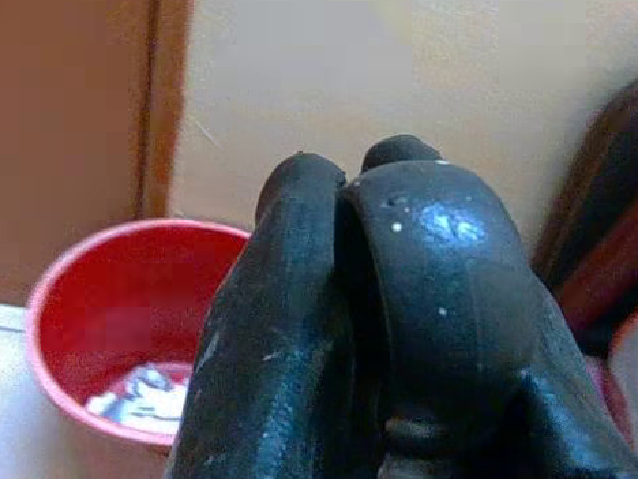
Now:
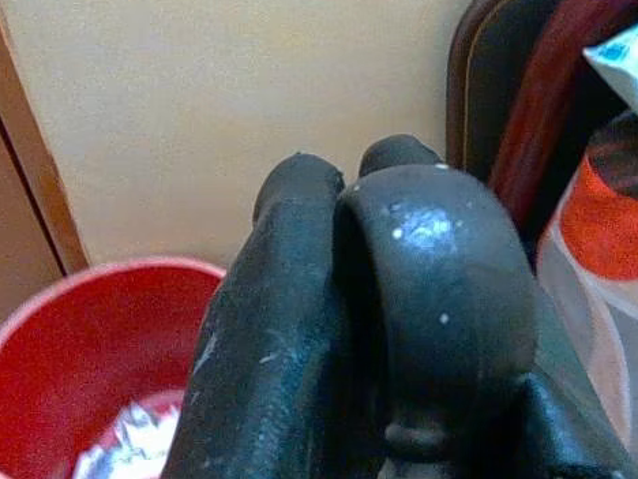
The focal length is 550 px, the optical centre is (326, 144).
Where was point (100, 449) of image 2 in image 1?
[112, 395]
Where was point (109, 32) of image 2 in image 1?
[289, 0]
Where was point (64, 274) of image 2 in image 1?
[136, 217]
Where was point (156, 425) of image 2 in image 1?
[167, 390]
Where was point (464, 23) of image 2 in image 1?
[619, 96]
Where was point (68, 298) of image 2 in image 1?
[143, 237]
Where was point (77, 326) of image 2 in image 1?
[138, 268]
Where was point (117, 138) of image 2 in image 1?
[250, 101]
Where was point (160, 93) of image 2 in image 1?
[308, 72]
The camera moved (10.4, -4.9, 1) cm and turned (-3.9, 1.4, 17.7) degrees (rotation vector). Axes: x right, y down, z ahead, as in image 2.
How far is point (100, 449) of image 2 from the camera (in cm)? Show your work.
Same point in image 1: (112, 395)
Lens distortion: small
Corrected for the turn = (112, 395) rotated by (3.9, -1.4, -17.7) degrees = (183, 407)
Shift in x = 183 − 100 = 83 px
Pixels from centre = 183 − 326 = -143 px
Depth = (focal length × move right − pixels from centre × move ahead) / shift = (550 × 10.4 − (-143) × 1) / 83 = (5720 − (-143)) / 83 = 5863 / 83 = 70.6 cm
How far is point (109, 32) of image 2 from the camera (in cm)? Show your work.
Same point in image 1: (289, 0)
Lens distortion: small
Corrected for the turn = (289, 0) rotated by (3.9, -1.4, -17.7) degrees = (226, -20)
Shift in x = 226 − 109 = 117 px
Pixels from centre = 226 − 326 = -100 px
Depth = (focal length × move right − pixels from centre × move ahead) / shift = (550 × 10.4 − (-100) × 1) / 117 = (5720 − (-100)) / 117 = 5820 / 117 = 49.7 cm
